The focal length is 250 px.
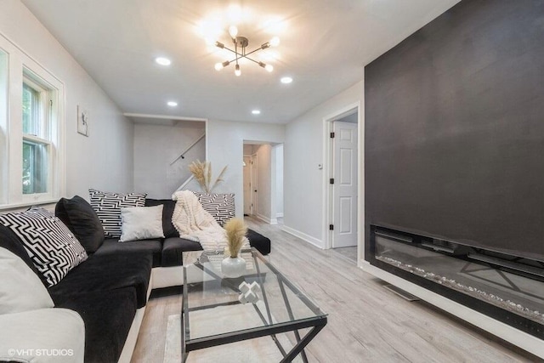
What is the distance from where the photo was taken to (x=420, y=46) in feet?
7.14

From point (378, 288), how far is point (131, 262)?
2.30 meters

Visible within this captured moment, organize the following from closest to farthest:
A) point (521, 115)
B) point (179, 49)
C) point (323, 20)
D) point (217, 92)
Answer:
point (521, 115)
point (323, 20)
point (179, 49)
point (217, 92)

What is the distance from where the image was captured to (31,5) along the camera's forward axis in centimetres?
188

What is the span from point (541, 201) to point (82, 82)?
424cm

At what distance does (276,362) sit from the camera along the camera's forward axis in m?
1.47

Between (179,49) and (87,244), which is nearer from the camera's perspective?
(87,244)

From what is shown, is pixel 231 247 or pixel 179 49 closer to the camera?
pixel 231 247

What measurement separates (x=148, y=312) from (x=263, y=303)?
3.76 feet

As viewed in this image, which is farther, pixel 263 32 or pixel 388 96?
pixel 388 96

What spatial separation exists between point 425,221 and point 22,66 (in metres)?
3.41

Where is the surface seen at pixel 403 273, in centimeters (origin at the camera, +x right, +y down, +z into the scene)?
(124, 87, 233)

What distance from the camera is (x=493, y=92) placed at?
165 centimetres

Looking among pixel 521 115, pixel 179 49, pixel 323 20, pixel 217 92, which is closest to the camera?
pixel 521 115

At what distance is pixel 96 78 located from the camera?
3.18 m

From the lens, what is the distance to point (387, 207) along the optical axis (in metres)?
2.57

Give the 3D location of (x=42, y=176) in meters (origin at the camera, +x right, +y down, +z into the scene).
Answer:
(-2.13, -0.05, 2.30)

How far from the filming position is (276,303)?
4.56ft

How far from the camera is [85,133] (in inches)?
115

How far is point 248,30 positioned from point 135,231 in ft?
7.20

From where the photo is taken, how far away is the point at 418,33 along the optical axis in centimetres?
218

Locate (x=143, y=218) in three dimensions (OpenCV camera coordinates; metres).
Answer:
(-1.35, 0.39, 2.59)

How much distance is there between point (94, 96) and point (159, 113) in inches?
62.1
